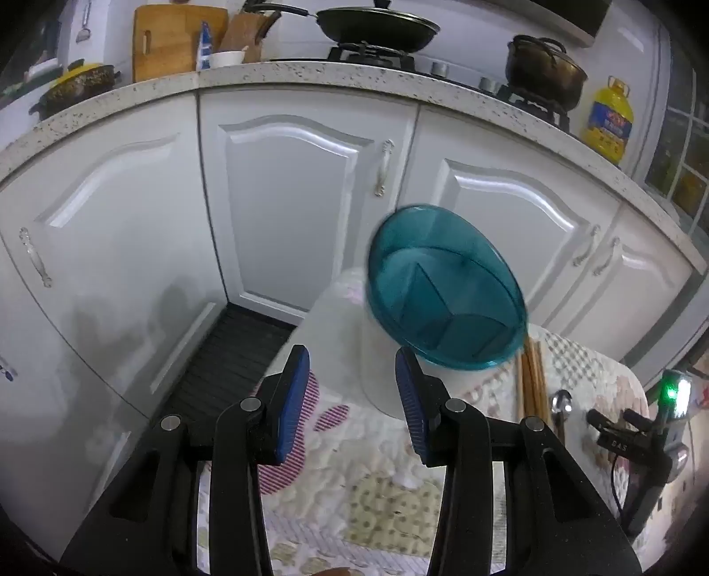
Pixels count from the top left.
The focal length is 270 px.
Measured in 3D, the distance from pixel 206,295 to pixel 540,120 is 34.4 inches.
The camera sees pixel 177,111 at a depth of 14.6 inches.
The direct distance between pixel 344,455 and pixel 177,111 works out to 24.2 inches.
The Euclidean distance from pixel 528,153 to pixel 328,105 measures 13.6 inches.
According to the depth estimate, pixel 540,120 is 11.1 inches from the camera.
